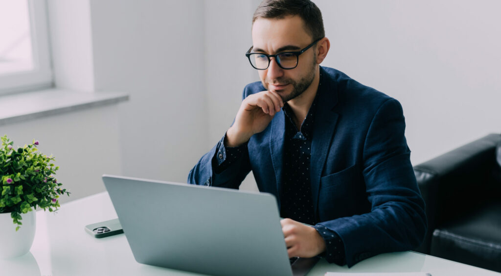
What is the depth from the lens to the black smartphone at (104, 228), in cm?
136.9
